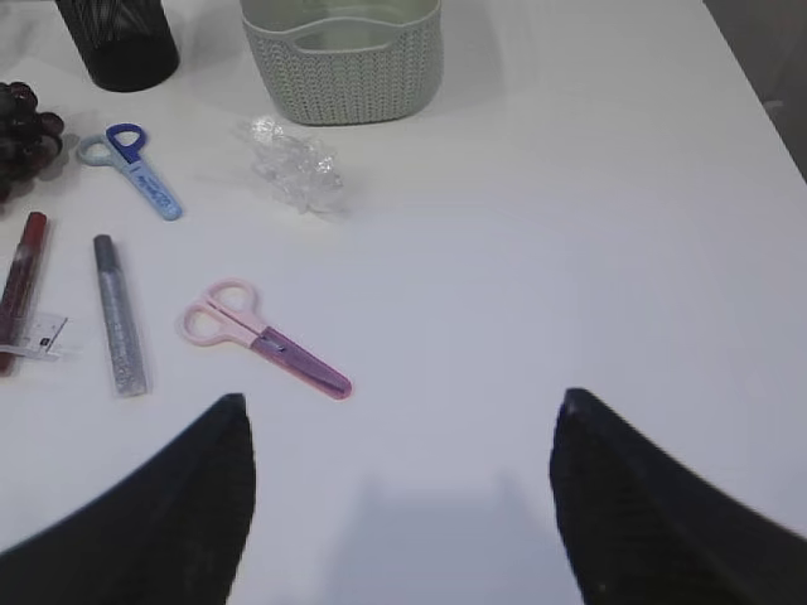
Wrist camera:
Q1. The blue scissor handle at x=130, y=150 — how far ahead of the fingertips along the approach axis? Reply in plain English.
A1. About 39.8 centimetres, forward only.

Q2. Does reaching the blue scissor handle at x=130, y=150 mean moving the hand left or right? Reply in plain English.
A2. The blue scissor handle at x=130, y=150? left.

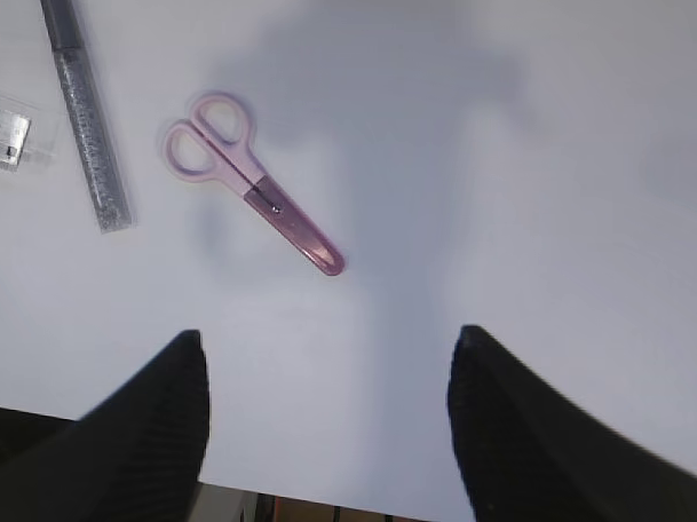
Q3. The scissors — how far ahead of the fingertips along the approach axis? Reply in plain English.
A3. About 19.7 centimetres, forward only.

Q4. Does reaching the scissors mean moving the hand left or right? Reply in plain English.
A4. The scissors? left.

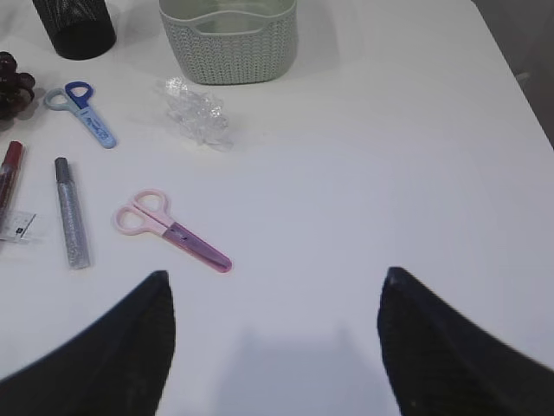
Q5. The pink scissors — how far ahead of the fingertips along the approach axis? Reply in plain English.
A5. About 24.5 centimetres, forward only.

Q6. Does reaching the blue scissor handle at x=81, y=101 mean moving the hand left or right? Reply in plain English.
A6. The blue scissor handle at x=81, y=101? left.

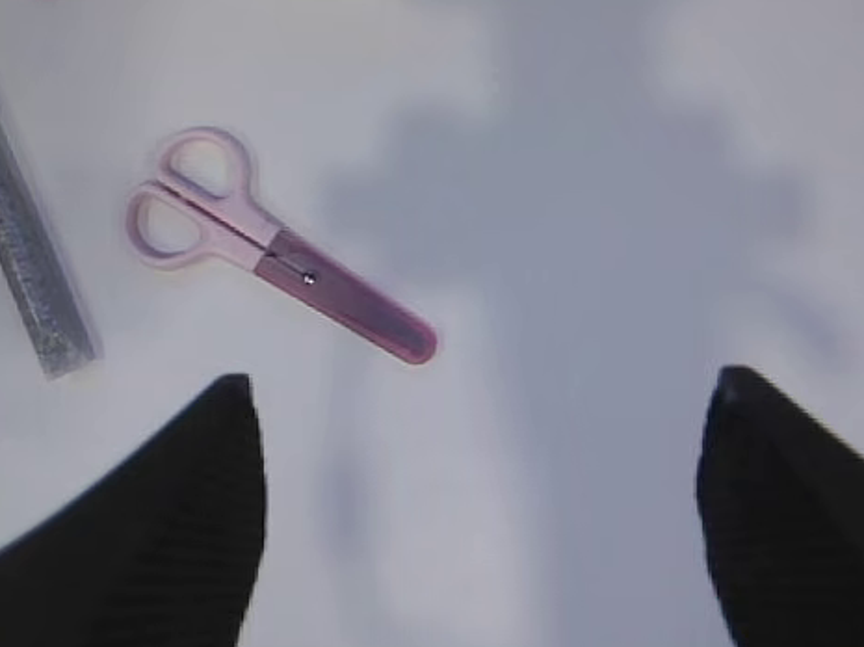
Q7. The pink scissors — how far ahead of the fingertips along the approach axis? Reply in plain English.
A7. About 19.6 centimetres, forward only.

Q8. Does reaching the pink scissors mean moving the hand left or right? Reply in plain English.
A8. The pink scissors? left.

